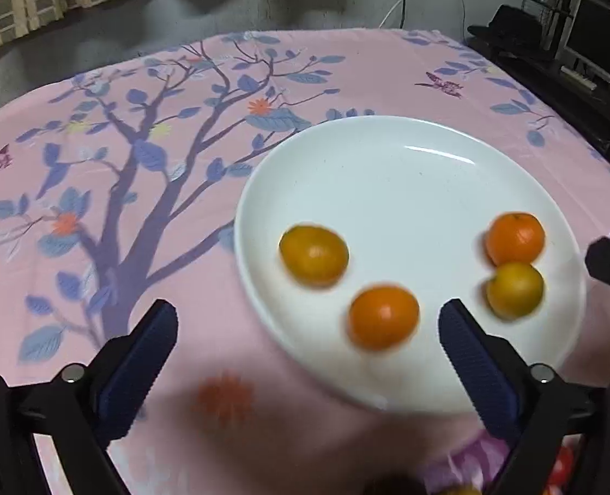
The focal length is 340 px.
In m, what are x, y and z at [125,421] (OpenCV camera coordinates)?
(-0.047, 0.047, 0.071)

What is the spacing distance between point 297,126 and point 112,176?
0.188m

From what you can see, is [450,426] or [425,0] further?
[425,0]

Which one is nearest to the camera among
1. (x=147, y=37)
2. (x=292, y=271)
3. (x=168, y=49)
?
(x=292, y=271)

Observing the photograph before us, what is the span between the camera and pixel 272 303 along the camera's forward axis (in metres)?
0.180

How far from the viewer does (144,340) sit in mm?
88

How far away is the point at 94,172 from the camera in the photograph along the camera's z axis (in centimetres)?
27.1

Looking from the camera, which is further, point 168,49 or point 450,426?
point 168,49

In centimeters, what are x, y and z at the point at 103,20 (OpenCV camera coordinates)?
(-55.6, -59.7, 63.2)

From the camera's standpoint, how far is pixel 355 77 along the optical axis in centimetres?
40.4

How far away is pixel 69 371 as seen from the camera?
6.7 centimetres

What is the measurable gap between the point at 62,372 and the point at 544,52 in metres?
1.390

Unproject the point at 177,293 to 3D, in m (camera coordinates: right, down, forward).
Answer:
(-0.084, 0.031, 0.209)

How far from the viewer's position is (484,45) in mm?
960

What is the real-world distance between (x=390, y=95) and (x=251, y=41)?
236mm

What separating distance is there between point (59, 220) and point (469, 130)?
432 mm

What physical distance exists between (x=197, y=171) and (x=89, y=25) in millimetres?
800

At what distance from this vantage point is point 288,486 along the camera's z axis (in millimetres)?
142

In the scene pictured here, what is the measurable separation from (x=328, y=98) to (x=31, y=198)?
343mm

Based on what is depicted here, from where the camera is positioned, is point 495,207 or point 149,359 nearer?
point 149,359

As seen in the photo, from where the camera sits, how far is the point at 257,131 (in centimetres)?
31.3

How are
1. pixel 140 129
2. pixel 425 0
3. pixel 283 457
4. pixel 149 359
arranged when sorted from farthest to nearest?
1. pixel 425 0
2. pixel 140 129
3. pixel 283 457
4. pixel 149 359

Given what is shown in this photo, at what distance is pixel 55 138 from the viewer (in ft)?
0.985
